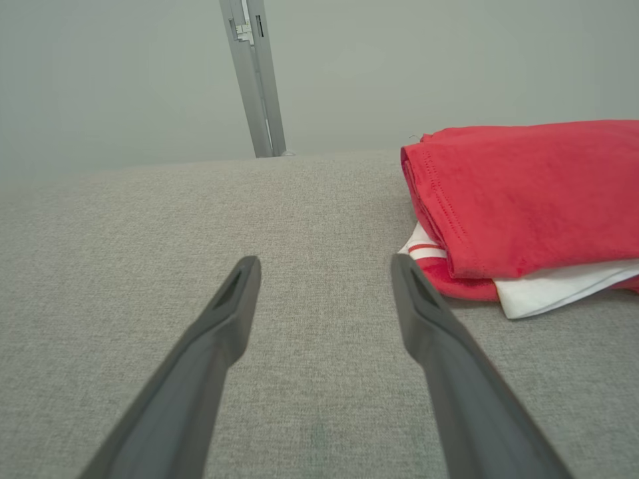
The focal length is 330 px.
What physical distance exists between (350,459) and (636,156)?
24.4 cm

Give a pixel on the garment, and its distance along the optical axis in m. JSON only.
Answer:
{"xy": [566, 192], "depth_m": 0.201}

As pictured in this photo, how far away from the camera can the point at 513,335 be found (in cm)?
18.7

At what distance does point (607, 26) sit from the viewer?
572 millimetres

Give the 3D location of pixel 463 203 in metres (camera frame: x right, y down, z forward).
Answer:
(0.095, -0.023, 0.219)

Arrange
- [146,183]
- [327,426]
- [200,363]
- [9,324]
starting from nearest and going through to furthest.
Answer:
1. [200,363]
2. [327,426]
3. [9,324]
4. [146,183]

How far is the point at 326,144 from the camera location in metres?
0.733

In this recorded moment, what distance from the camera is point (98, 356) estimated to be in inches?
7.66

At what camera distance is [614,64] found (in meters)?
0.606

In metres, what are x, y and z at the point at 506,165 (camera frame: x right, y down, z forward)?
(0.126, -0.049, 0.222)

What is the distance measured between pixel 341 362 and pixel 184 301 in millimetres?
114

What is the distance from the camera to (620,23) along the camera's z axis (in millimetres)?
567

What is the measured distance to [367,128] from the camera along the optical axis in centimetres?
70.6

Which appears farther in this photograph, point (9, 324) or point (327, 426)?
point (9, 324)

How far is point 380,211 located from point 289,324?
0.134 meters

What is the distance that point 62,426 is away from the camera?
165 mm

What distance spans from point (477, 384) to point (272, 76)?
69.5 cm

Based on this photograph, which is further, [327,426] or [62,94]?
[62,94]
